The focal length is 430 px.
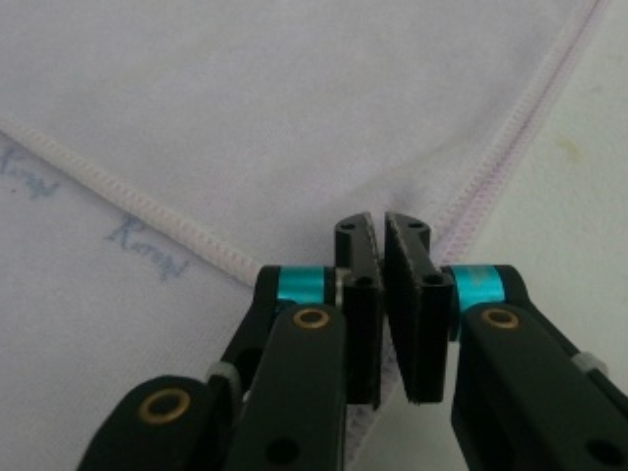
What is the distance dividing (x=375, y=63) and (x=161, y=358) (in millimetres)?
124

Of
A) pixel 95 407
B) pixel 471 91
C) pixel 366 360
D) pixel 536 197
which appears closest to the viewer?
pixel 366 360

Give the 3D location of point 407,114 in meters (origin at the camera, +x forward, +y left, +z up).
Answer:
(0.146, -0.032, 0.042)

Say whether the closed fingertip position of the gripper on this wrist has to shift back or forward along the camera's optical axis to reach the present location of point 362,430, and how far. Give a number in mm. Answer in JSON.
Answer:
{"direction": "back", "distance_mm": 21}

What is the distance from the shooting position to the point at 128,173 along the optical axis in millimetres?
138

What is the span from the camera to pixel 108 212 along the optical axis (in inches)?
5.17

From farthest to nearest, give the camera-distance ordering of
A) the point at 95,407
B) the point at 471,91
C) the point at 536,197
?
1. the point at 471,91
2. the point at 536,197
3. the point at 95,407

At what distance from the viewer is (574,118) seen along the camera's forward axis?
0.143 metres

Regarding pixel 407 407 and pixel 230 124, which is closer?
pixel 407 407

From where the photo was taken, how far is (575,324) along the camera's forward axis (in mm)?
109

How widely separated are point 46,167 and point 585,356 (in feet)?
0.509

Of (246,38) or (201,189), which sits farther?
(246,38)

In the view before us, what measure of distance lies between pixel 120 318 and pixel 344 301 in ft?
0.225

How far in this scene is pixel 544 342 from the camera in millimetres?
60

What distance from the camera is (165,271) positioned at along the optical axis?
0.398ft

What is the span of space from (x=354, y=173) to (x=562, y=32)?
0.111 metres

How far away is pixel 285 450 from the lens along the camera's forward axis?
0.155 feet

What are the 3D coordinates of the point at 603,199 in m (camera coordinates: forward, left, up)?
(0.127, -0.090, 0.011)

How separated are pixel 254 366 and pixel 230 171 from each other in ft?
0.261

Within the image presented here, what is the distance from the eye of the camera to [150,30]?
0.567ft

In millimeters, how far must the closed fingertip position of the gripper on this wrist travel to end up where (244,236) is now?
37

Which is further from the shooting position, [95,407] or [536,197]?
[536,197]

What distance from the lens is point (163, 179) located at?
0.137 meters

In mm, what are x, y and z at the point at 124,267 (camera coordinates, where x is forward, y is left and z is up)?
(122, 53, -9)

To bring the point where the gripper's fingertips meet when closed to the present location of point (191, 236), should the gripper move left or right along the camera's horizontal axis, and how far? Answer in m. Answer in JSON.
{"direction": "left", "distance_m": 0.050}

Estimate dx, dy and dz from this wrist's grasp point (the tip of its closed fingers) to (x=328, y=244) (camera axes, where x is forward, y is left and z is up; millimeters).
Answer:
(9, 10, 4)

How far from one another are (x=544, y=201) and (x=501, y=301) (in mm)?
68
